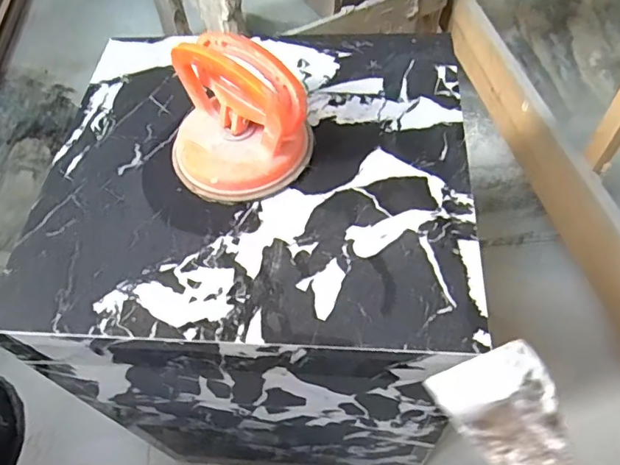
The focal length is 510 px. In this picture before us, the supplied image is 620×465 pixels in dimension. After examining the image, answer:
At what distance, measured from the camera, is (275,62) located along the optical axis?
1.198 feet

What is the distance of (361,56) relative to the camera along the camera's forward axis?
493 mm

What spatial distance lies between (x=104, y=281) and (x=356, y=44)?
32.1 centimetres

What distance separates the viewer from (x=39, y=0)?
1.419 metres

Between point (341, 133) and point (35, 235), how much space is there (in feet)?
0.854

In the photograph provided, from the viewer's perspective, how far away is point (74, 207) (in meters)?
0.417

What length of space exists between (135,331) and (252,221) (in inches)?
4.57

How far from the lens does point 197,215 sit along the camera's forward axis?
1.314 ft

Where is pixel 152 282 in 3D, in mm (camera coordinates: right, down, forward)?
(-114, 37, 372)

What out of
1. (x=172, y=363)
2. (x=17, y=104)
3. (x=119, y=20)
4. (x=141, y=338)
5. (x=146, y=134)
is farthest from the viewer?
(x=119, y=20)

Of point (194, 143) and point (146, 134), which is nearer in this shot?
point (194, 143)

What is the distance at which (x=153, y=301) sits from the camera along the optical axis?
36.5cm

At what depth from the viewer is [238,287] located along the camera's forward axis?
0.365 meters

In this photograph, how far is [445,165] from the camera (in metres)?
0.412

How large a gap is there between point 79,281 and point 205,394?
0.516 feet

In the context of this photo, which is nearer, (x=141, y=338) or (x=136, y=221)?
(x=141, y=338)

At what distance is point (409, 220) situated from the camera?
0.385 meters

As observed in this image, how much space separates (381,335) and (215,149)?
193 mm

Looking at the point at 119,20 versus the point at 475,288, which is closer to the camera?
the point at 475,288

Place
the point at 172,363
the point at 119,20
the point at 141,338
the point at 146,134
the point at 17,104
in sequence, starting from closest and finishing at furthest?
the point at 141,338 < the point at 172,363 < the point at 146,134 < the point at 17,104 < the point at 119,20

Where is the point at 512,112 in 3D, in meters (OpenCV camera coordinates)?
(0.329, -0.194, 0.833)

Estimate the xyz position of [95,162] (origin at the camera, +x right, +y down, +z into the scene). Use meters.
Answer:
(-0.185, -0.060, 0.442)

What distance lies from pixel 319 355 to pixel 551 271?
0.692 metres
